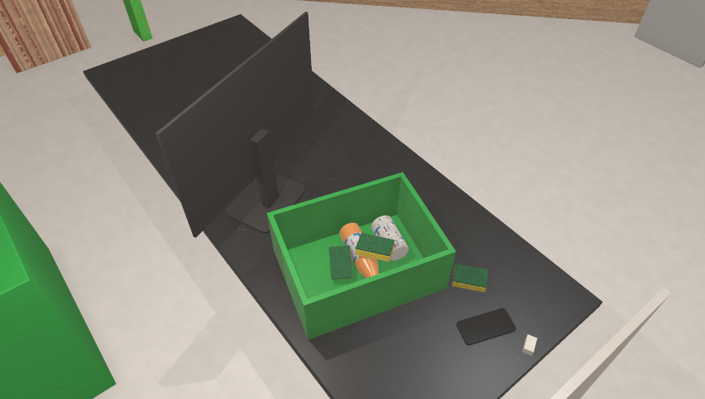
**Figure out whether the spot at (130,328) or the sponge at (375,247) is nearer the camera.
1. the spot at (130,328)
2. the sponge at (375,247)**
2

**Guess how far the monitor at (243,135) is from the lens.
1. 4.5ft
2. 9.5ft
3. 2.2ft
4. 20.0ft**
1

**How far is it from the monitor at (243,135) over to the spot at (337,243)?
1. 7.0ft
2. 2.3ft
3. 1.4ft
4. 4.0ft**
3

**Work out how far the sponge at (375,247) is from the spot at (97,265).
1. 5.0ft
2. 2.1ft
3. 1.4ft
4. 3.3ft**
1

